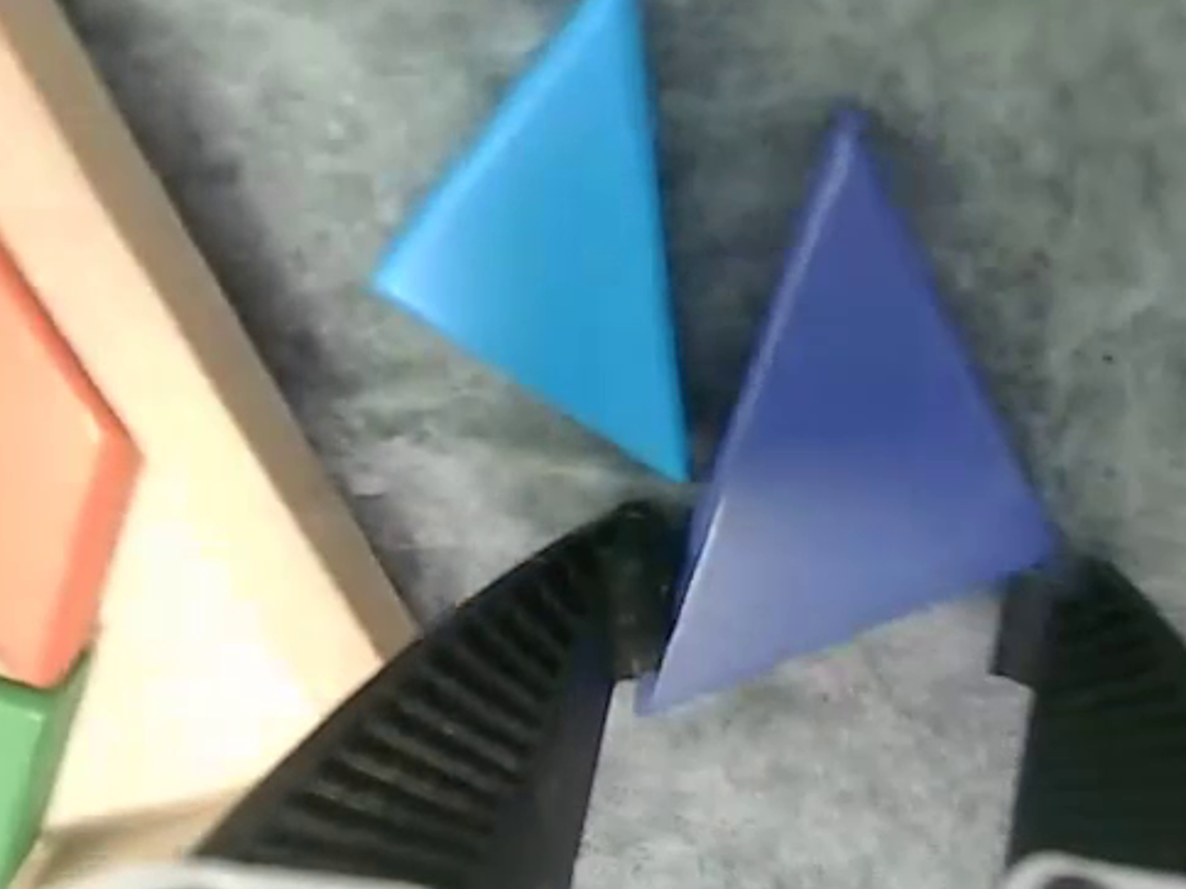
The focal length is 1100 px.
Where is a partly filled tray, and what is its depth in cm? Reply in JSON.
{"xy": [216, 439], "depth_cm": 10.2}
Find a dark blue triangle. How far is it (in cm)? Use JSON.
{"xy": [841, 439], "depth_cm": 10.0}
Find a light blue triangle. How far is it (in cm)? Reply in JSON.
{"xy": [547, 253], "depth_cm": 9.4}
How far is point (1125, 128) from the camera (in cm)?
9.5
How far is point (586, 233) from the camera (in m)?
0.09
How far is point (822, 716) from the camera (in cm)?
12.8
